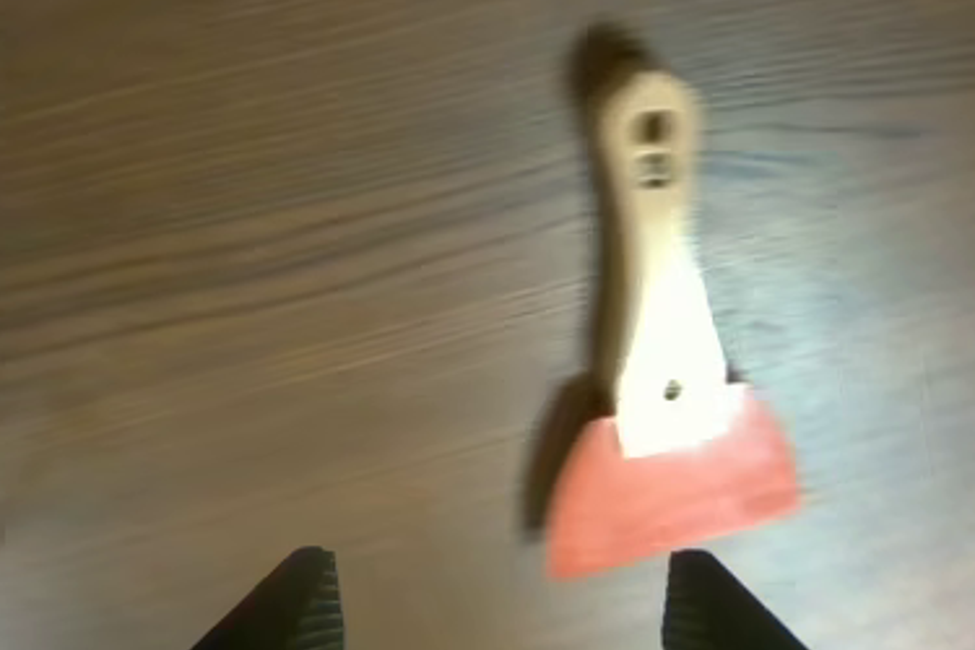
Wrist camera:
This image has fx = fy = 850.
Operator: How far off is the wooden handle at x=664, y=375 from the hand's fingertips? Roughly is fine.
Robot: 18 cm.
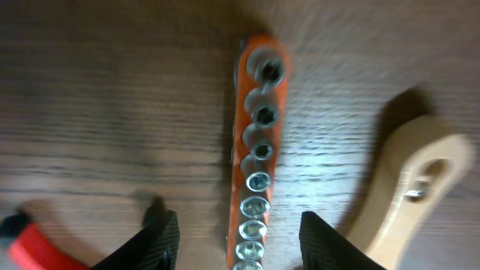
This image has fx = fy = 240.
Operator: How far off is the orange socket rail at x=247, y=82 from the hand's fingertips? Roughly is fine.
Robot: 5 cm.
